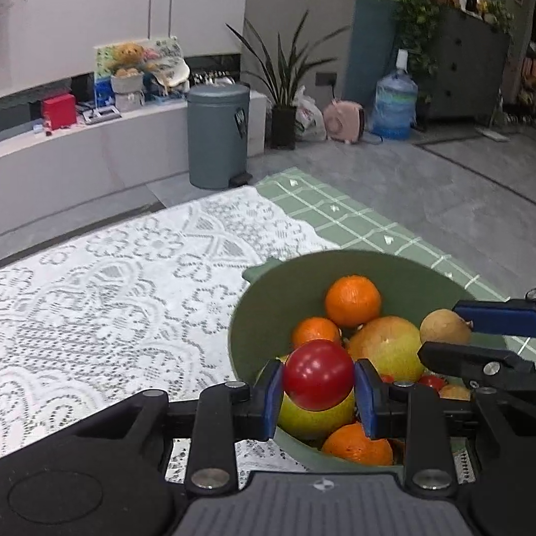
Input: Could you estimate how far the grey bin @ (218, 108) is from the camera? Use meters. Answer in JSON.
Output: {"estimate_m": 1.255}
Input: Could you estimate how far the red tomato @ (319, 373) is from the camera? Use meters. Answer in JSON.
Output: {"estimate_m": 0.142}
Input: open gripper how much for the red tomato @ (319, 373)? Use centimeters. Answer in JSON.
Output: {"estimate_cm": 2.9}
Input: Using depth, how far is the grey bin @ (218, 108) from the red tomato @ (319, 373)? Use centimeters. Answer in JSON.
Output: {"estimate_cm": 135.2}
